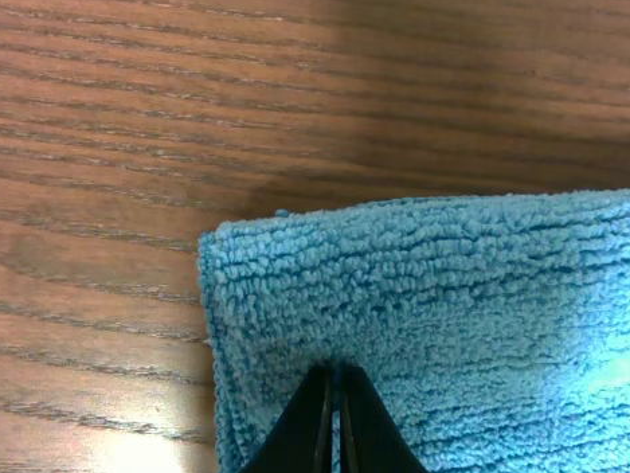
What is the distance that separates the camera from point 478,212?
0.313 feet

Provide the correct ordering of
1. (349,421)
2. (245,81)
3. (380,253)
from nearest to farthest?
(349,421) < (380,253) < (245,81)

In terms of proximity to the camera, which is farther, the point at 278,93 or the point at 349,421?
the point at 278,93

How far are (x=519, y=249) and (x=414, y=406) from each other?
0.043 meters

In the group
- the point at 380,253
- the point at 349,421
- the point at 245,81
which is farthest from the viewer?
the point at 245,81

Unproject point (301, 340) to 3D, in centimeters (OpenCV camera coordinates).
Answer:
(-0.3, 2.3, 9.7)

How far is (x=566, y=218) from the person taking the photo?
96 millimetres

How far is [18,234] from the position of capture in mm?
108

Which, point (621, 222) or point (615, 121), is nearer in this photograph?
point (621, 222)

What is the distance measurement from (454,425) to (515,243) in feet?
0.149

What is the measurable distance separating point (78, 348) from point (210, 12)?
9.1 cm

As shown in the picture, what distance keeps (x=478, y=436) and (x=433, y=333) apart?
1.16 inches

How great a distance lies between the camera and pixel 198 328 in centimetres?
11.0

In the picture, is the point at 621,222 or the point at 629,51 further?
the point at 629,51

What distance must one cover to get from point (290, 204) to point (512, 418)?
76 mm

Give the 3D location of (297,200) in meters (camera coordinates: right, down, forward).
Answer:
(-0.004, -0.009, 0.113)

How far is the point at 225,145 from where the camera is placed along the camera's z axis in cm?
11.3

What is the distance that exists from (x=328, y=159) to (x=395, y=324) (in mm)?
46

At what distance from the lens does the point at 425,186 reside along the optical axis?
0.379 feet

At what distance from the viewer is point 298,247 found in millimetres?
94

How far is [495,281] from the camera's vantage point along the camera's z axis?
0.096 meters

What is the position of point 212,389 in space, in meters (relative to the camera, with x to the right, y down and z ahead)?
(-0.025, 0.038, 0.110)

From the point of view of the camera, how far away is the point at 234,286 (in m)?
0.095
